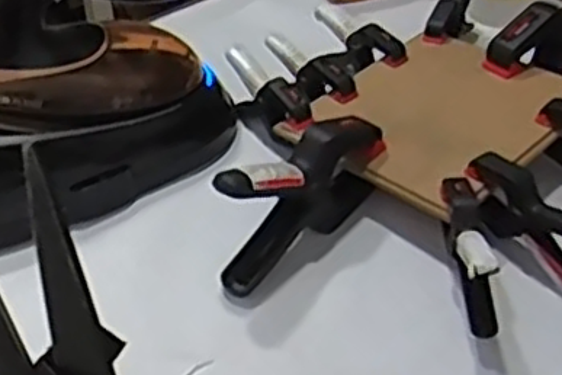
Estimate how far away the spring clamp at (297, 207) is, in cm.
64.8
